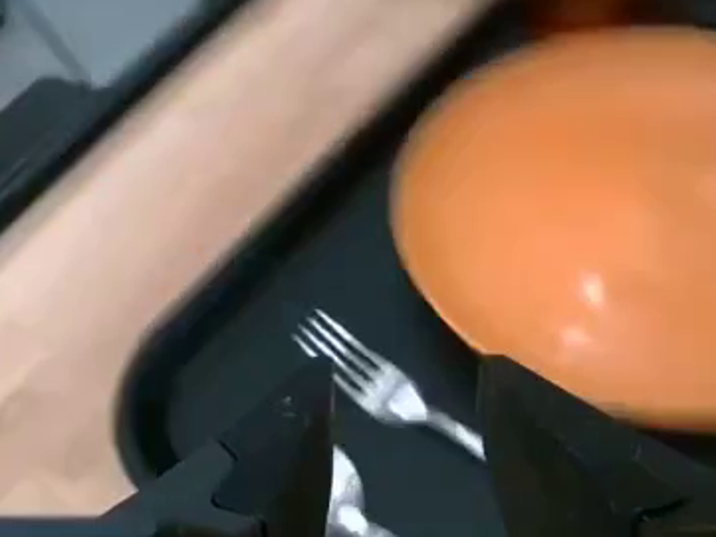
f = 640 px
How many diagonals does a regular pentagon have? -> A regular pentagon has five diagonals.
From fingertips to the fork @ [356, 375], what's the distance? (in centimeters) -> 22.5cm.
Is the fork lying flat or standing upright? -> Lying flat
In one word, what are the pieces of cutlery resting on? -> Tray
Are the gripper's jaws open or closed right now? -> The gripper is open, with a clear gap between its jaws.
